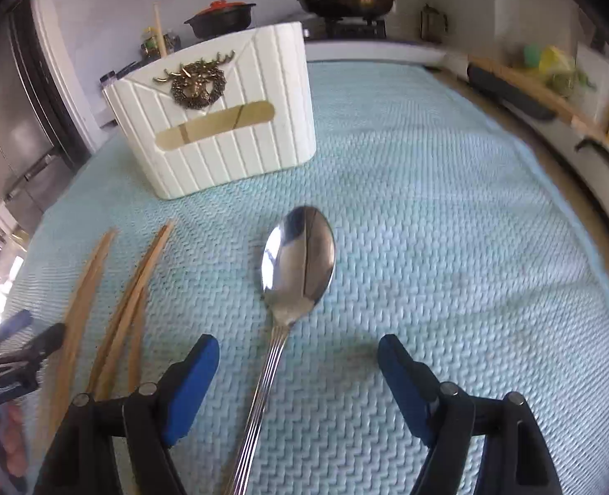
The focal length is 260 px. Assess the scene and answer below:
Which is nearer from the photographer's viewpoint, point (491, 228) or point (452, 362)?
point (452, 362)

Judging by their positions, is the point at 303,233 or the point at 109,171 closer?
the point at 303,233

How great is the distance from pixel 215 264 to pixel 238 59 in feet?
0.47

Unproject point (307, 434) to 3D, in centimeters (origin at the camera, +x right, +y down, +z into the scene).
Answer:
(0.2, 8.5, 9.4)

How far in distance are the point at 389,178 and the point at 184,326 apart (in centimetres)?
18.5

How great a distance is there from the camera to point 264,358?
4.69 inches

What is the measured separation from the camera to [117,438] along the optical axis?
87 mm

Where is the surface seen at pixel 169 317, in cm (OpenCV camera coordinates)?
(-8.4, 4.2, 13.7)

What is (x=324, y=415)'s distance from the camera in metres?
0.10

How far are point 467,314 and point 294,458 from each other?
4.71 inches

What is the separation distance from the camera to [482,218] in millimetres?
163

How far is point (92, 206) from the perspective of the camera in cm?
25.0

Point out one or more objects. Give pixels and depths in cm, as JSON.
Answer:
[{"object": "long silver metal spoon", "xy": [296, 263], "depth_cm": 13.3}, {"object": "woven pale-green mat", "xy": [445, 251], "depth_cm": 14.8}]

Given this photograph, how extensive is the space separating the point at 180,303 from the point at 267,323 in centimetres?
5.9

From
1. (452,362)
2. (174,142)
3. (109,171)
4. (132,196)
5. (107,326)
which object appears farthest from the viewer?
(109,171)

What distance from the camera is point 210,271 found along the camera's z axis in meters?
0.16

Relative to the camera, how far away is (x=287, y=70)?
0.15m

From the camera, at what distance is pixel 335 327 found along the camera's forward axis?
12.7 cm
